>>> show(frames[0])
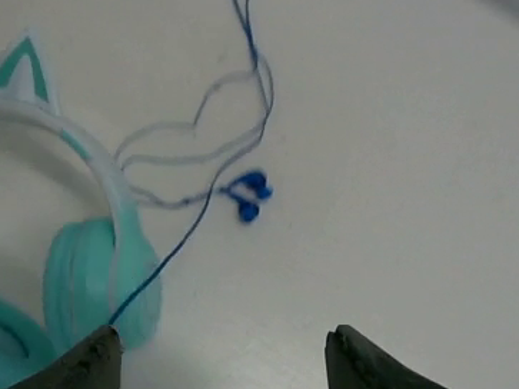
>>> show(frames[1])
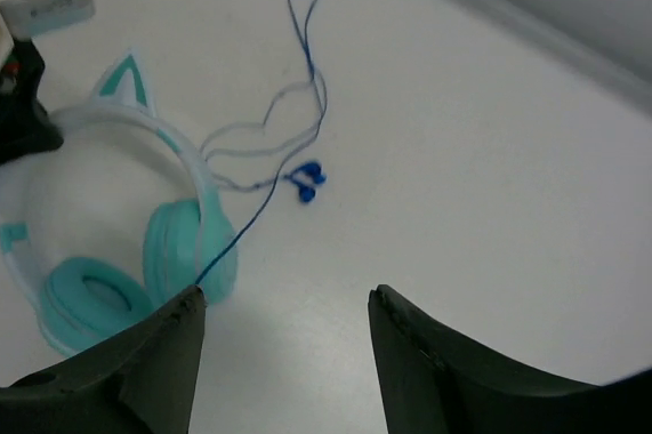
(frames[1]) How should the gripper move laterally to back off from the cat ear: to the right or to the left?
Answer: right
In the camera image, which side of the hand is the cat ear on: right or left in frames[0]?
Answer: left
